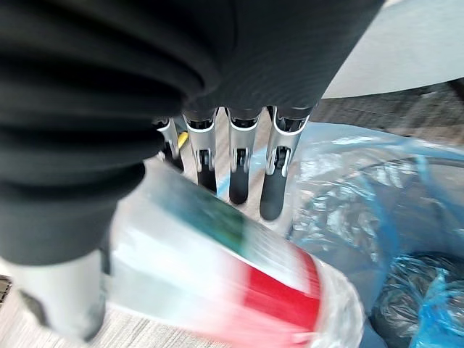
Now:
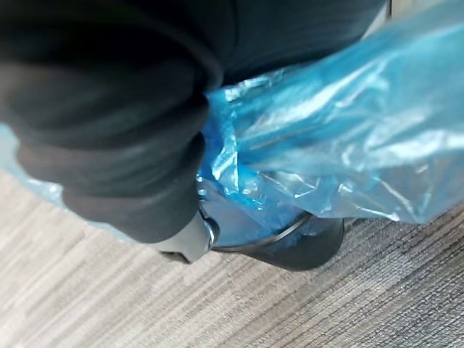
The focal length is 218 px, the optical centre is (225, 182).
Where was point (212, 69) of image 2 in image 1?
on the gripper
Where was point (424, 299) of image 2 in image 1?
out of view
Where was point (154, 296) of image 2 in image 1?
out of view
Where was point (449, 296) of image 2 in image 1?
out of view
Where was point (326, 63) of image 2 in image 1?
out of view
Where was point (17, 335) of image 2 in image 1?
out of view
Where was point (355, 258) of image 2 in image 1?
out of view
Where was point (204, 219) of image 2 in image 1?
on the gripper
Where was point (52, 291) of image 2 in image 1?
out of view
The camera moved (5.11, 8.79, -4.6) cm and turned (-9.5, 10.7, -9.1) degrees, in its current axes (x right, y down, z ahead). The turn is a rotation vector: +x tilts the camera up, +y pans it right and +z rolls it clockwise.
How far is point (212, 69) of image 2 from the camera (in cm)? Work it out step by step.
Same point in image 1: it moves with the camera, so can't triangulate
Depth ≈ 5.4 cm
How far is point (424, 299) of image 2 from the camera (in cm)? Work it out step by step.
Same point in image 1: out of view, so can't triangulate
Depth ≈ 29.1 cm
